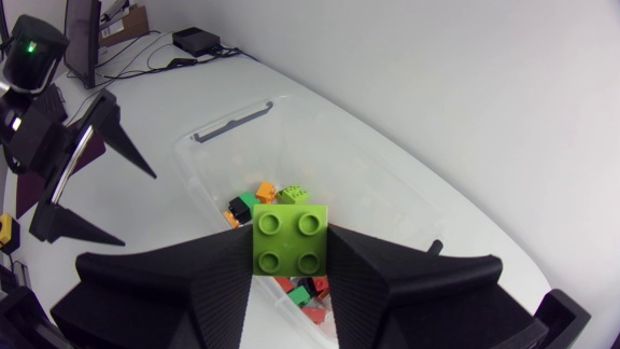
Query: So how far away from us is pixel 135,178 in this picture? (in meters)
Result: Somewhere near 0.408 m.
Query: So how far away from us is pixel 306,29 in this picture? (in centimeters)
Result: 58.4 cm, roughly.
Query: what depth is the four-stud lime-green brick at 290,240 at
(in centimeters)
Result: Roughly 9.7 cm.
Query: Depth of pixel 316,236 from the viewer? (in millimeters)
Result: Roughly 98 mm from the viewpoint.
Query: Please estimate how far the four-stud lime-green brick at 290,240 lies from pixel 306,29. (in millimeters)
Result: It's about 643 mm.
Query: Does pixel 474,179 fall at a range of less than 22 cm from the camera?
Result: No
